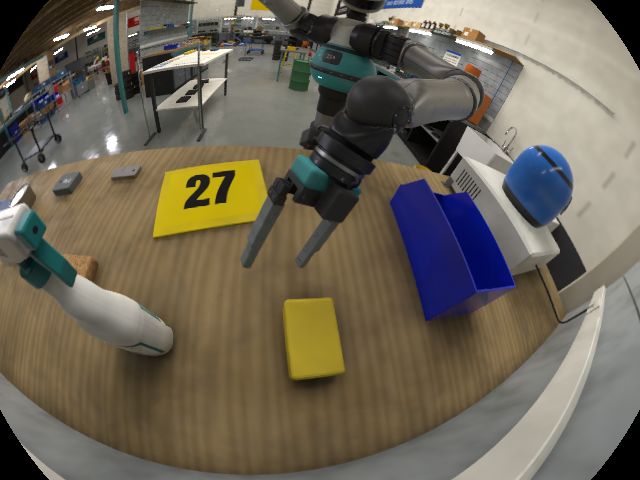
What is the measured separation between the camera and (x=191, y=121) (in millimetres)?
2190

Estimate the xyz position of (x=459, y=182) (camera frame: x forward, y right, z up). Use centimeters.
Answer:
(61.7, 47.2, 19.5)

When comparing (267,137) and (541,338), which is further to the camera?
(267,137)

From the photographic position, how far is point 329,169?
0.666 ft

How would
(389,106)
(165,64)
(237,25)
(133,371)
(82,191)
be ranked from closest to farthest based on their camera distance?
(389,106) < (133,371) < (82,191) < (165,64) < (237,25)

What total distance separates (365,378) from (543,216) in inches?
26.69

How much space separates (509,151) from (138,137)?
451.1 cm

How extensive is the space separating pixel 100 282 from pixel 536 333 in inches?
42.23

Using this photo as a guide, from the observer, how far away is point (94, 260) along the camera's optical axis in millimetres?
243

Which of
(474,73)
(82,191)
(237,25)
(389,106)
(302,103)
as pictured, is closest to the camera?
(389,106)

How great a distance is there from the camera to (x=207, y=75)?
3653 mm

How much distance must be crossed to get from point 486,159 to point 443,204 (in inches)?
77.15

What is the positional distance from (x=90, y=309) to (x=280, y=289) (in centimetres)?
26.5

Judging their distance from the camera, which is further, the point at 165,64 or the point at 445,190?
the point at 165,64

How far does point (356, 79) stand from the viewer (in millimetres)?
531

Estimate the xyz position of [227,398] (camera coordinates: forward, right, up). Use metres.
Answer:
(0.218, -0.123, -0.210)

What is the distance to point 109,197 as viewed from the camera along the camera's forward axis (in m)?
0.342

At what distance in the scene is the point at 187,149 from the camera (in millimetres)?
488

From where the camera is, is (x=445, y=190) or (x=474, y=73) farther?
(x=474, y=73)

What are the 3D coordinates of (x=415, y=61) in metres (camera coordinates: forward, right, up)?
(0.349, 0.219, 0.410)

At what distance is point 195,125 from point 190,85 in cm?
98.6

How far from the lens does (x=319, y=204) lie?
222 mm

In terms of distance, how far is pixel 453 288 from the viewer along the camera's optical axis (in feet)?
0.966
